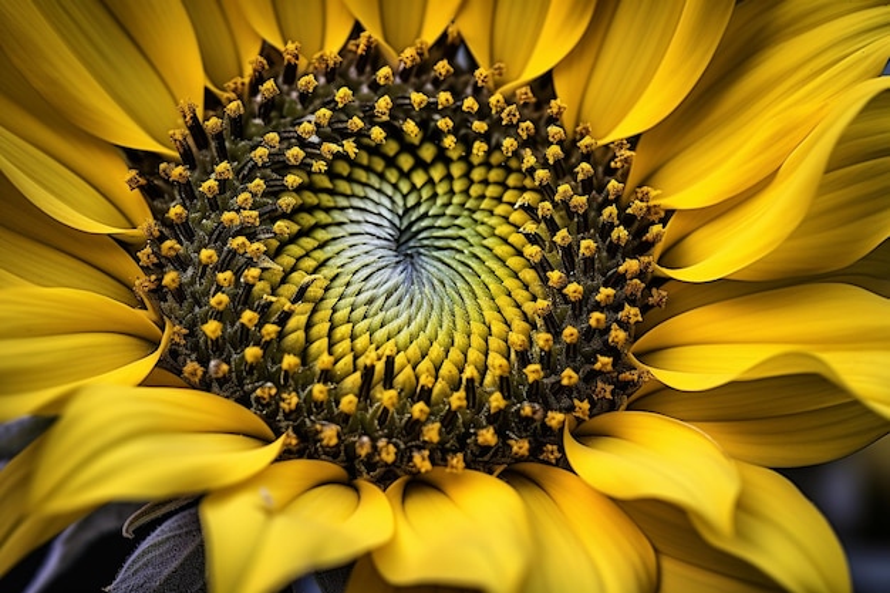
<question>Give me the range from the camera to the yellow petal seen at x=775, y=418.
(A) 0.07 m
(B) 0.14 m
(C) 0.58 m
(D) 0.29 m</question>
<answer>(D) 0.29 m</answer>
